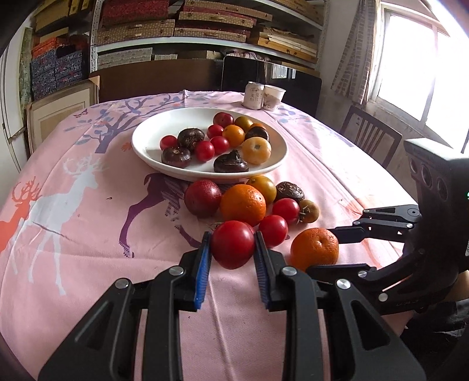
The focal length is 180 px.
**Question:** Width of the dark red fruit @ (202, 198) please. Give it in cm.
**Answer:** 3.7 centimetres wide.

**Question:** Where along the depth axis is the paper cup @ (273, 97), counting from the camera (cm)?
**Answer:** Depth: 52.9 centimetres.

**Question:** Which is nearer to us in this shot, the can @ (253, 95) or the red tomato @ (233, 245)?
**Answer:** The red tomato is the nearer one.

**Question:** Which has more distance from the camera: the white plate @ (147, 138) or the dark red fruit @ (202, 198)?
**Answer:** The white plate lies farther out.

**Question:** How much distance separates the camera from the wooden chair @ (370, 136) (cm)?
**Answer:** Somewhere near 73.9 centimetres.

